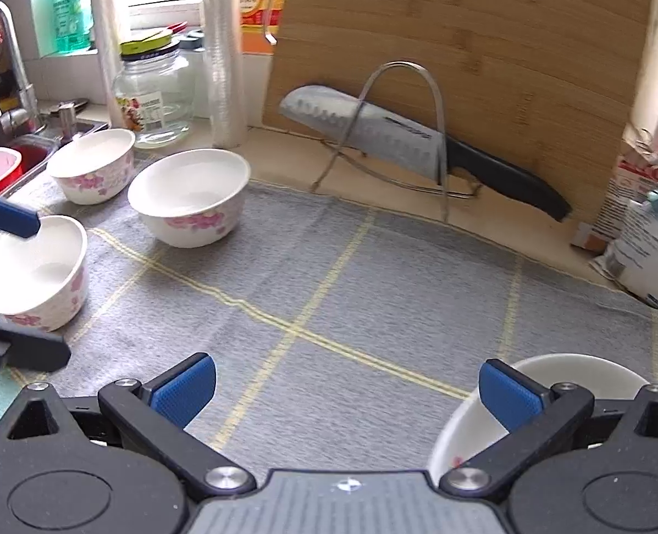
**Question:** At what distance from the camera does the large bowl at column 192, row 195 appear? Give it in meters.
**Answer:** 0.391 m

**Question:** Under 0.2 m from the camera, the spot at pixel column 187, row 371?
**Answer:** yes

